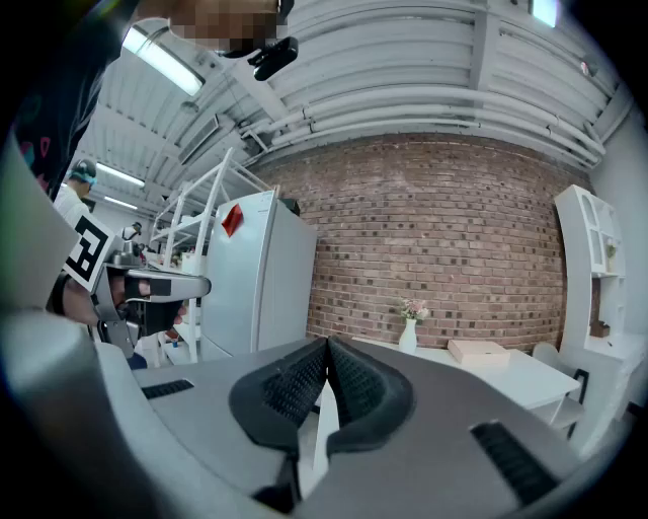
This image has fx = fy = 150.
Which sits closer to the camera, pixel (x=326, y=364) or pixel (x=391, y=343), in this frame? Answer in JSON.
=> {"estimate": "pixel (x=326, y=364)"}
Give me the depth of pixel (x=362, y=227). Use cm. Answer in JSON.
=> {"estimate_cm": 118.2}
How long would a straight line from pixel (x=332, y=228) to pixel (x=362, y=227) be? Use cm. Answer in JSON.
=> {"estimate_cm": 25.7}
